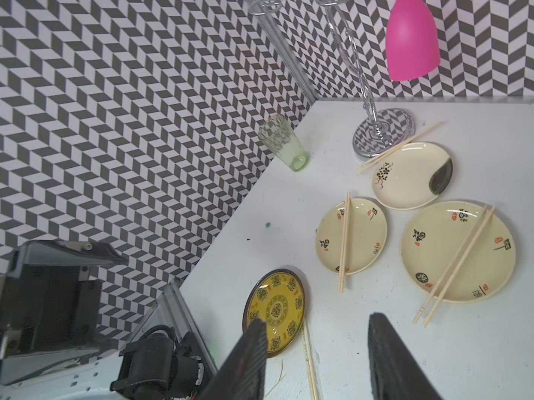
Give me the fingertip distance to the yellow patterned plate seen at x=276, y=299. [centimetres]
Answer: It measures 43.4 centimetres.
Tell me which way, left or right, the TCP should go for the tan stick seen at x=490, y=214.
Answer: Pretty sure it's right.
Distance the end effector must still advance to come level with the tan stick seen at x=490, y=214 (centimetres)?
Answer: Something like 25.8 centimetres.
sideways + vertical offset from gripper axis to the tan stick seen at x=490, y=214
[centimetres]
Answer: Move the gripper 27.7 centimetres right and 11.3 centimetres down.
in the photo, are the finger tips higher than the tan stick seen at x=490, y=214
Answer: No.
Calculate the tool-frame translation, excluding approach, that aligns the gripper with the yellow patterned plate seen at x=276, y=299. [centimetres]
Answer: It's 5.4 centimetres left and 32.0 centimetres down.
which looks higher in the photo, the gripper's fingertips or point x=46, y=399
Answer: In the photo, the gripper's fingertips appear higher than point x=46, y=399.
